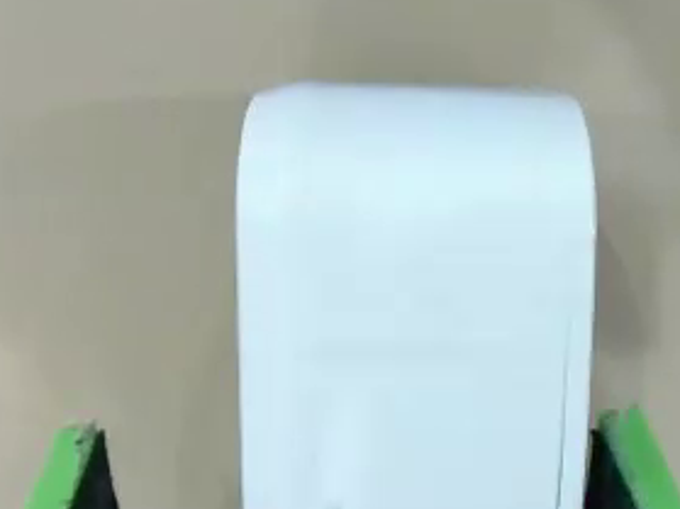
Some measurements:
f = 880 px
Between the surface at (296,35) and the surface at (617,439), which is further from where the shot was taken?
The surface at (296,35).
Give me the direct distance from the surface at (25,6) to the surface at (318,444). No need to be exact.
12 cm.
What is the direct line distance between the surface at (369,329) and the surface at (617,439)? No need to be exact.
5 cm.
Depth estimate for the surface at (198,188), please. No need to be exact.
19 cm.
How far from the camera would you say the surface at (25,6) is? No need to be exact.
18 cm.
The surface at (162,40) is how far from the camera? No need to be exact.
18 cm.
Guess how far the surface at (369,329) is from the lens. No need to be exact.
12 cm.
